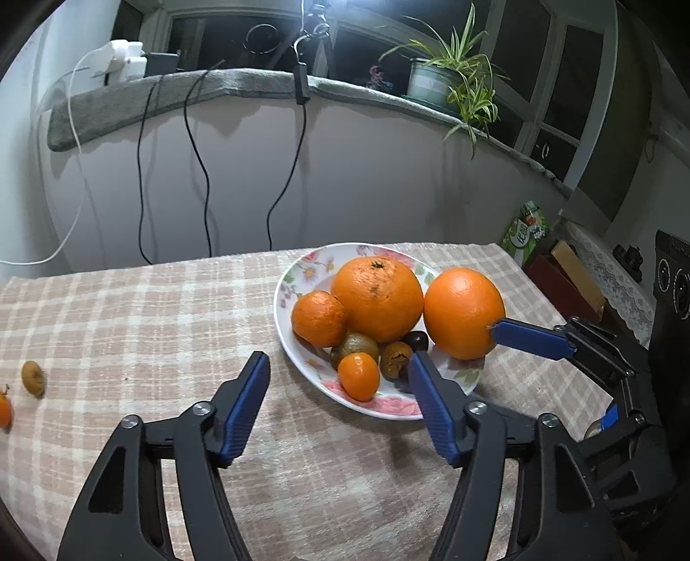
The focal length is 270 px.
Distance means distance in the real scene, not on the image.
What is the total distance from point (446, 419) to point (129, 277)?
27.8cm

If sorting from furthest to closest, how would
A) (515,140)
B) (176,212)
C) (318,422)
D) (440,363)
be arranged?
(515,140), (176,212), (440,363), (318,422)

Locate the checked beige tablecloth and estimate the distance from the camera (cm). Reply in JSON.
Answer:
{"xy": [151, 311], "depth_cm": 18.4}

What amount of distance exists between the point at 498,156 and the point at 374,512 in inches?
28.13

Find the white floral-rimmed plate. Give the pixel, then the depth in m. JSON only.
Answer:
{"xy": [284, 284], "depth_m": 0.201}

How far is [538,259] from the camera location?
662mm

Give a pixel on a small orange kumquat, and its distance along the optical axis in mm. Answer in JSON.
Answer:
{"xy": [359, 375], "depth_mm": 143}

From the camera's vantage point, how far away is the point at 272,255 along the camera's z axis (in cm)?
27.4

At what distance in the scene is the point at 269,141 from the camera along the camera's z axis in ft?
1.140

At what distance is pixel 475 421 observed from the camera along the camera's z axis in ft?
0.214

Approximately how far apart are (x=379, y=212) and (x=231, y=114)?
13.39 inches

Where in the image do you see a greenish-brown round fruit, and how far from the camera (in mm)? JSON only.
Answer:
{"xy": [355, 345], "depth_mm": 169}

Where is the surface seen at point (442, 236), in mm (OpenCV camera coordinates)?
(266, -132, 645)

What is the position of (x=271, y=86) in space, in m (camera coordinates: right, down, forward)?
(-0.095, -0.280, 0.282)

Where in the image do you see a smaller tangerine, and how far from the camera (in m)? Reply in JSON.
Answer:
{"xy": [319, 318], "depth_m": 0.158}

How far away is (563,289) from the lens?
59.1 cm

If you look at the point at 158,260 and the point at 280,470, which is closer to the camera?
the point at 280,470

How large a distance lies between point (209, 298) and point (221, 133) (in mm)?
257

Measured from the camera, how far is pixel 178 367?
0.523 feet

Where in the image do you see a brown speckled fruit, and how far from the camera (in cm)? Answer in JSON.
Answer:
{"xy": [395, 358], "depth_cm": 17.9}

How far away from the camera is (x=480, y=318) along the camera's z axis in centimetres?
15.9

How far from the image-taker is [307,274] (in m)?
0.225

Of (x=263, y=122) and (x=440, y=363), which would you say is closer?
(x=440, y=363)
